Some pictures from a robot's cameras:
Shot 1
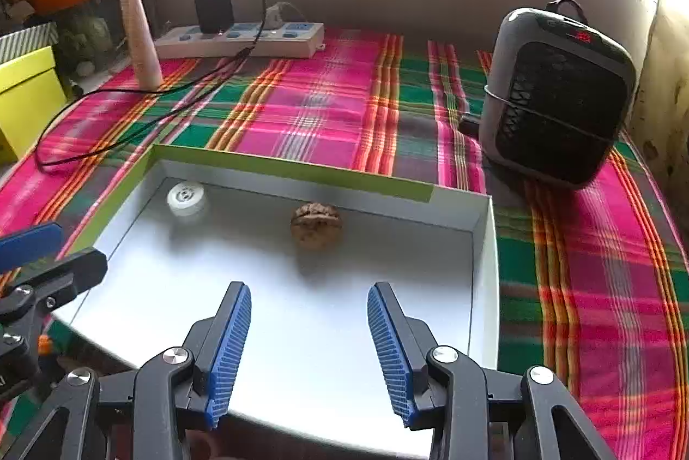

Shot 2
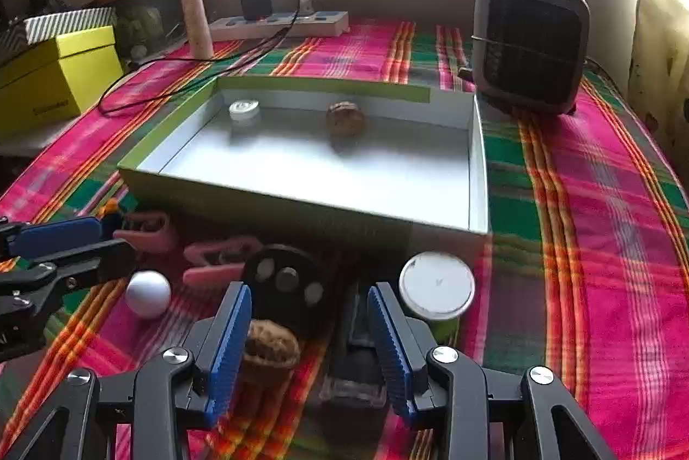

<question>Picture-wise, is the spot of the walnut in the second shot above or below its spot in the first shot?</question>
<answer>above</answer>
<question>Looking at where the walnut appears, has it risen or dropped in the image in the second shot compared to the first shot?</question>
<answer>risen</answer>
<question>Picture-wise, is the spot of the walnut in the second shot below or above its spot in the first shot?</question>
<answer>above</answer>
